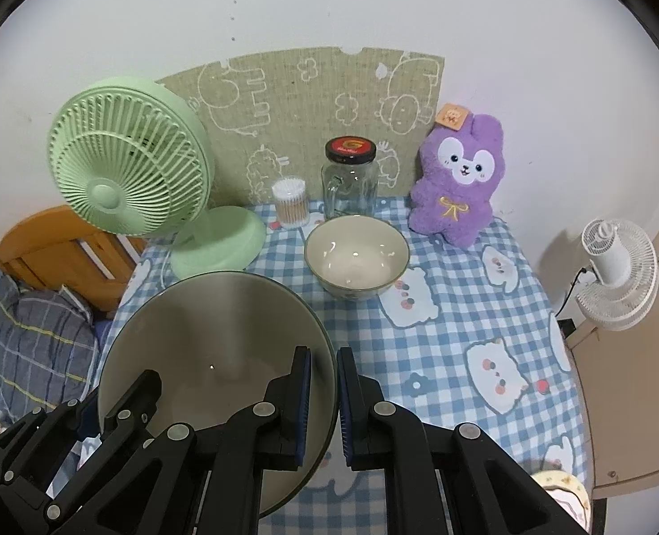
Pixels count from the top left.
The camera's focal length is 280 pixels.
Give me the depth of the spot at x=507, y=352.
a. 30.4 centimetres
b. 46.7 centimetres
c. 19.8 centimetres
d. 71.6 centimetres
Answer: a.
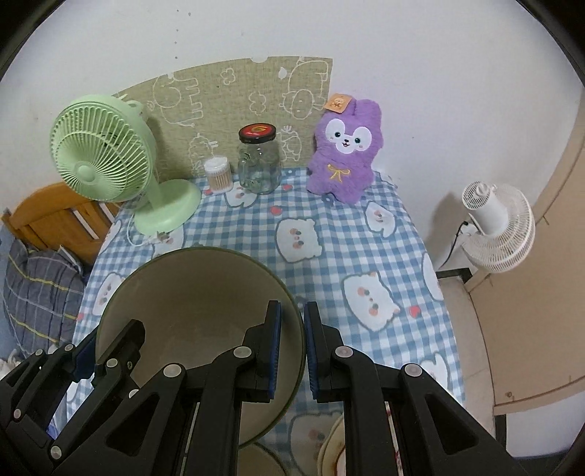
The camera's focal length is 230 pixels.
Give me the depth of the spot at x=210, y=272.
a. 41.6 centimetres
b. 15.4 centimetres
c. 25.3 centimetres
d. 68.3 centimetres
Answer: b.
